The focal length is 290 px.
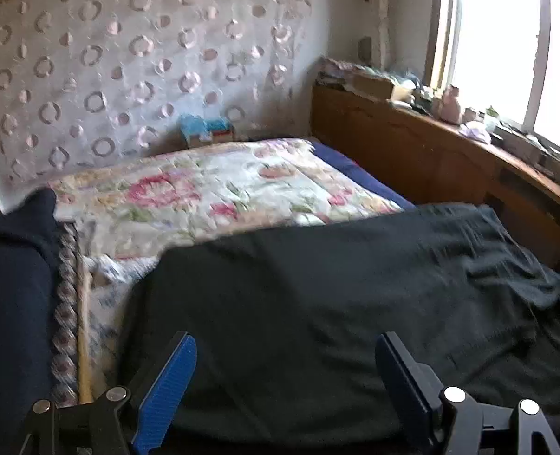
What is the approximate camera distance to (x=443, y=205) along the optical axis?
1.311 ft

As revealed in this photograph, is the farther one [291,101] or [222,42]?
[291,101]

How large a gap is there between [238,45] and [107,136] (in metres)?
1.027

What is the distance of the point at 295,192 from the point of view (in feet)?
3.225

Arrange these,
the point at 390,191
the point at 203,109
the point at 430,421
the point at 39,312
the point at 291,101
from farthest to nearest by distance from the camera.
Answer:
the point at 291,101 > the point at 203,109 > the point at 390,191 > the point at 39,312 > the point at 430,421

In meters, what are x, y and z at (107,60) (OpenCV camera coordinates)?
(-1.021, -1.046, 1.290)

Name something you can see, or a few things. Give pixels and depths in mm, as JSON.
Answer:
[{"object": "patterned cloth", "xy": [65, 324], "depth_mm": 146}, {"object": "black garment", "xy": [339, 301], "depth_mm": 244}]

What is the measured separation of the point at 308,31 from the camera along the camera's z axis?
5.819ft

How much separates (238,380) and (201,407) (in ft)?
0.108

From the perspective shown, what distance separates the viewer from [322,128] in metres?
2.058

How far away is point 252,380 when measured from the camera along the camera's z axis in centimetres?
17.3

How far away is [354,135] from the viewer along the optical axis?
1.790 m

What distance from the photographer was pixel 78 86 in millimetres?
1271

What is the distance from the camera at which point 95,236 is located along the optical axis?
70.9 centimetres

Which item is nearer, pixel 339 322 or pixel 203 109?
pixel 339 322

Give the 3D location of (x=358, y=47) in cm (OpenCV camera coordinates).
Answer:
(63.4, -152.7, 200.0)

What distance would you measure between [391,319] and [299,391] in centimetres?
10.8

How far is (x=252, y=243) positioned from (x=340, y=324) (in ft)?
0.402
